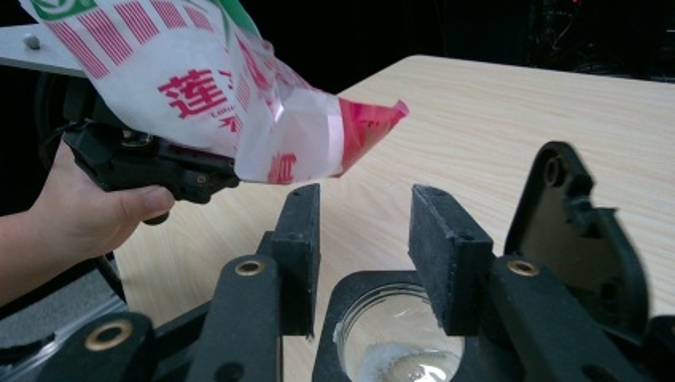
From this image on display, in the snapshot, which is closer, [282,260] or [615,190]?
[282,260]

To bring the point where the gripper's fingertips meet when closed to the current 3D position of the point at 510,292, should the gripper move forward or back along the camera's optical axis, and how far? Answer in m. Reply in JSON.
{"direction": "back", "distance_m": 0.051}

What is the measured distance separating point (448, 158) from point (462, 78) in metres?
0.22

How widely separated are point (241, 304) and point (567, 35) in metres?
2.10

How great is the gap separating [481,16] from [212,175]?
1.50 m

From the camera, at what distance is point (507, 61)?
4.717 ft

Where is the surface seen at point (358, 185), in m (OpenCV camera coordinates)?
(0.025, -0.006, 0.388)

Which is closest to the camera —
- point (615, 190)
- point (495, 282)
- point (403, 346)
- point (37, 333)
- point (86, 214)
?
point (495, 282)

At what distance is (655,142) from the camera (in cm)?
33.0

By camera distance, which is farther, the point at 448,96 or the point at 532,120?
the point at 448,96

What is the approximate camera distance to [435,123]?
0.45 metres

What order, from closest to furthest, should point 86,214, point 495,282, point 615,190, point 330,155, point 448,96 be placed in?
1. point 495,282
2. point 330,155
3. point 86,214
4. point 615,190
5. point 448,96

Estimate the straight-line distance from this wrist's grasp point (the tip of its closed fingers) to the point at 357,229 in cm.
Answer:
22.4

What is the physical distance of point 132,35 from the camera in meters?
0.13

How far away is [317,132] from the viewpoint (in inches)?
6.83

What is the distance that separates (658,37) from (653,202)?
57.04 inches

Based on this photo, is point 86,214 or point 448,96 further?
point 448,96

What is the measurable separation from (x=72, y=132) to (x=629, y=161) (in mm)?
439

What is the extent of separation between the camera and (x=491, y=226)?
29.8 cm

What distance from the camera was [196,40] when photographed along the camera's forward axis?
14.5 cm

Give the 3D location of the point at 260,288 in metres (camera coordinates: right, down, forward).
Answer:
(-0.014, 0.018, 0.062)

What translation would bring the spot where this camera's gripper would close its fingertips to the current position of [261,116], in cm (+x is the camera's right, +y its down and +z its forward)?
(-4.2, -3.9, 3.9)

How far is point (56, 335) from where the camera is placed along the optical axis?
1.16 metres

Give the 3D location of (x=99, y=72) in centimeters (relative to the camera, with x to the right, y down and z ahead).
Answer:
(-9.5, -4.7, 13.7)

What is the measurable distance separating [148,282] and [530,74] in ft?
1.84

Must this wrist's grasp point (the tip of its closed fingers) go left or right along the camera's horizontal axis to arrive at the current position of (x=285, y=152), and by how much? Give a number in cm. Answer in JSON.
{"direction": "left", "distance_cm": 3.3}

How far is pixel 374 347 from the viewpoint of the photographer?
235 mm
